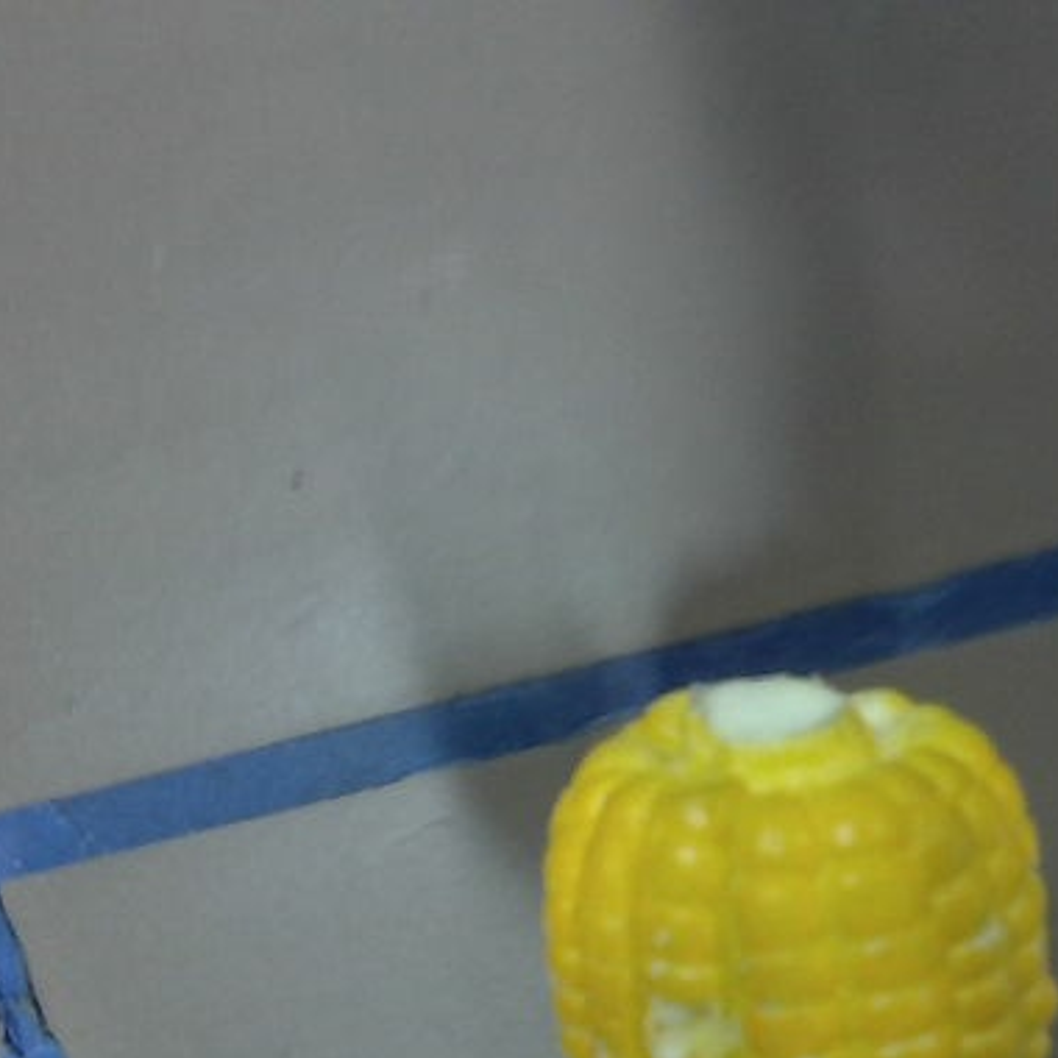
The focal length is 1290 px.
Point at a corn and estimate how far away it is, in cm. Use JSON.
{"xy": [803, 989], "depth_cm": 11.2}
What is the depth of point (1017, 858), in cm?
12.3
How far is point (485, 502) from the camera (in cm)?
17.9
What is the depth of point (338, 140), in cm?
16.8
